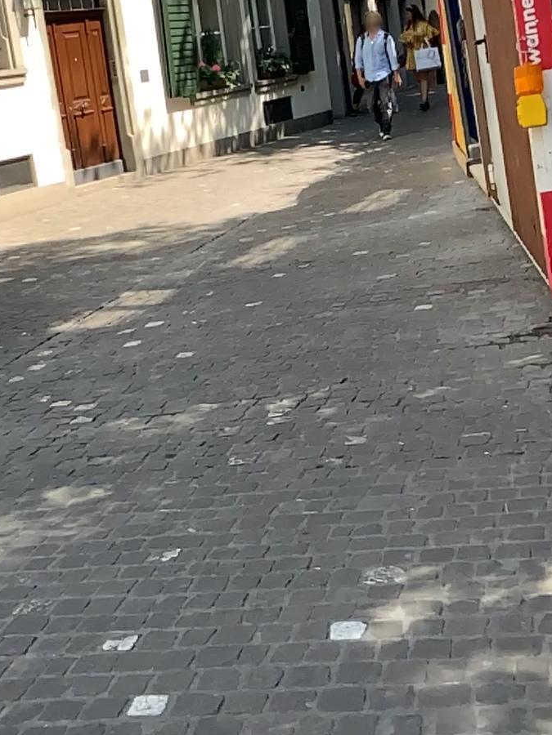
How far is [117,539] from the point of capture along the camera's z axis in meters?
4.05

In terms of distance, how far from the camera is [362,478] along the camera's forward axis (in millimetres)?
4224

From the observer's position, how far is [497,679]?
2806 millimetres

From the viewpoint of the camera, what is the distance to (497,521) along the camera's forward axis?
366cm

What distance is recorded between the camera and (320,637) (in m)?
3.15

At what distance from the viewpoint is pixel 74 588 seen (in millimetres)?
3709
